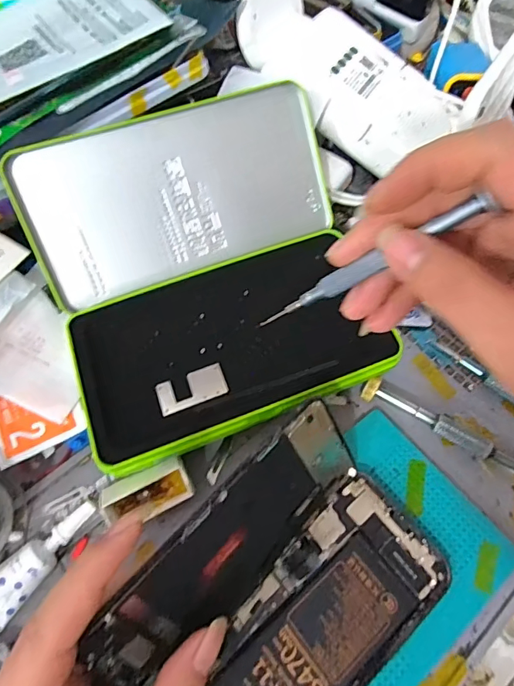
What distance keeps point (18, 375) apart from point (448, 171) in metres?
0.26

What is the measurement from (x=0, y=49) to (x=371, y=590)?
391 mm

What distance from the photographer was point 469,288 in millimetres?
154

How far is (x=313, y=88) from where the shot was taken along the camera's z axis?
0.31m

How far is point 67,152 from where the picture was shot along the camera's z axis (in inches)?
10.48

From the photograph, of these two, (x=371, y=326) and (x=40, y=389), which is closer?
(x=371, y=326)

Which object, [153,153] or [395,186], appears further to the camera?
[153,153]

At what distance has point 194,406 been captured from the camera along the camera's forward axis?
0.27 meters

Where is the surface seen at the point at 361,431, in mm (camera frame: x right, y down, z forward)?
(65, 55, 283)

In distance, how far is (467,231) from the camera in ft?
0.59

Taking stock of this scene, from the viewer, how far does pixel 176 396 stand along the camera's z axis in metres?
0.27

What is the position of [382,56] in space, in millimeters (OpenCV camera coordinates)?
(96, -221, 330)

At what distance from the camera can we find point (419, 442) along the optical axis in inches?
11.13

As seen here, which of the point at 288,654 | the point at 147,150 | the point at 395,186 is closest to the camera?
the point at 395,186

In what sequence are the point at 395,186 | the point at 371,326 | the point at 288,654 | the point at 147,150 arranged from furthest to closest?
the point at 147,150
the point at 288,654
the point at 371,326
the point at 395,186

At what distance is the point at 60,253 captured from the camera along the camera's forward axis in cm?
28.1

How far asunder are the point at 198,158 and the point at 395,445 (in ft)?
0.72

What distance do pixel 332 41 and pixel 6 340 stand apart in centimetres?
31.5

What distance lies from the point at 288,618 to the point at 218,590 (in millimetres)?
39

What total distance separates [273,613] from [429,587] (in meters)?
0.08

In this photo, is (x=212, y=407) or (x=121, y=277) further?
(x=121, y=277)

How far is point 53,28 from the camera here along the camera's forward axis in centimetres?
28.3

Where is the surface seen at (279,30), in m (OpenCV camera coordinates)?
(0.017, -0.238, 0.326)
